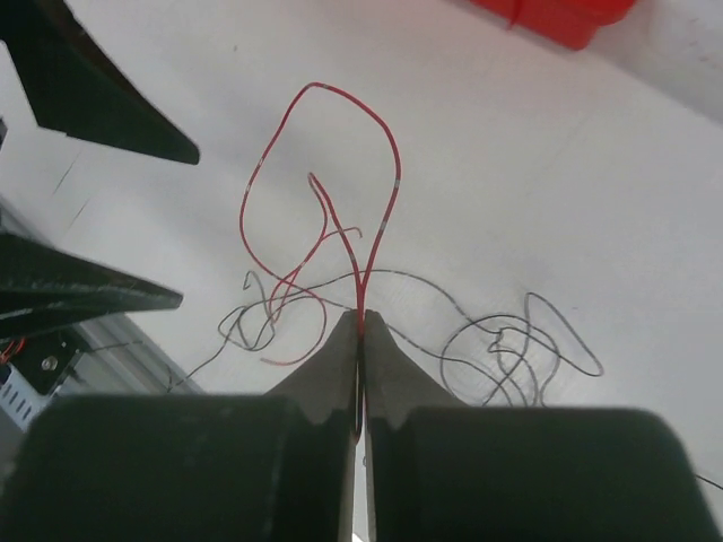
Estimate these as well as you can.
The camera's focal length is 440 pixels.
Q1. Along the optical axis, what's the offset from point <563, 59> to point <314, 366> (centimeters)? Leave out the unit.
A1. -26.6

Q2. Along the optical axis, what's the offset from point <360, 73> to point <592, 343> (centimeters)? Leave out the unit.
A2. -5.6

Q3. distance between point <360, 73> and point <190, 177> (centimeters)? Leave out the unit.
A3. 19.0

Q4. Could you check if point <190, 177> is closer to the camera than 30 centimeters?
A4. nope

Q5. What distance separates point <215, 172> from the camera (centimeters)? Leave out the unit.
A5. 42.0

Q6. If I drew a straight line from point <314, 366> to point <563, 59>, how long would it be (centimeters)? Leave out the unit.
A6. 37.4

